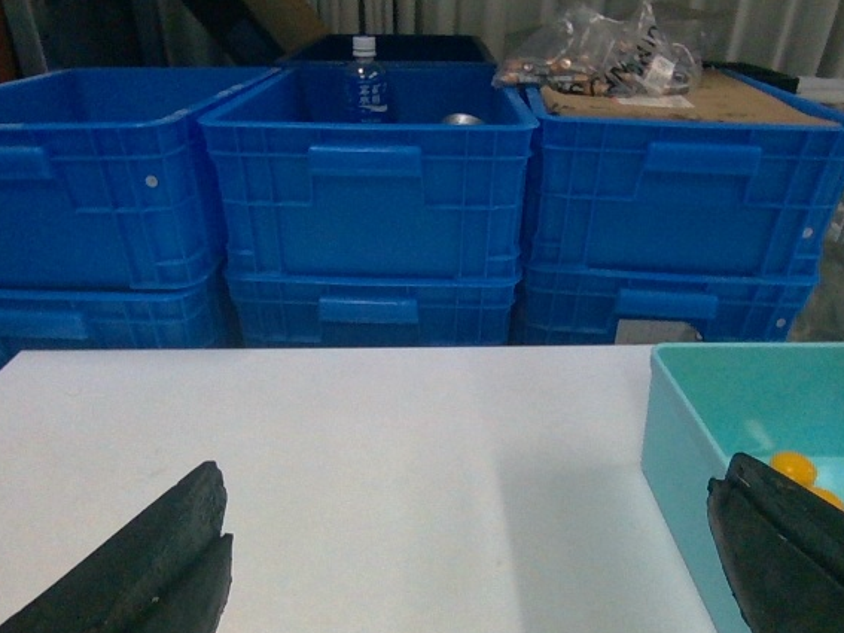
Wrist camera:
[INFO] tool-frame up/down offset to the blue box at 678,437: 18.0 centimeters down.
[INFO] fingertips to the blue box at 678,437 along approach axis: 21.9 centimeters.
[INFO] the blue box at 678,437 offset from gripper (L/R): 15.4 centimeters right.
